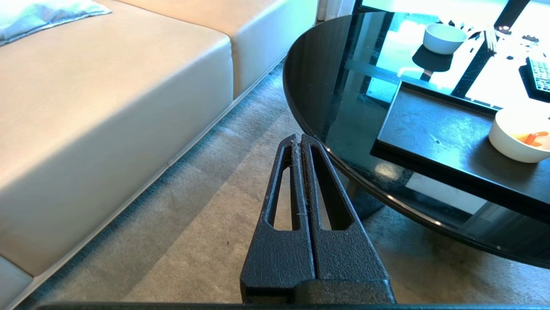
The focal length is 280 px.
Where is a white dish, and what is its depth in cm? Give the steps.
Pixel: (445, 38)
Edge pixels: (424, 34), (461, 43)
Size in pixels = sqrt((461 - 424)^2 + (43 - 34)^2) = 38 px
Actual size ≈ 10.6 cm
Distance from the camera = focal length * actual size / size in pixels = 280 * 10.6 / 38 = 78.1 cm
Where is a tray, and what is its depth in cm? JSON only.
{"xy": [432, 140], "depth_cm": 56.1}
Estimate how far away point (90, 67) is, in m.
0.70
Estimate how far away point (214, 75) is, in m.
0.92
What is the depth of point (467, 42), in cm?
90.8
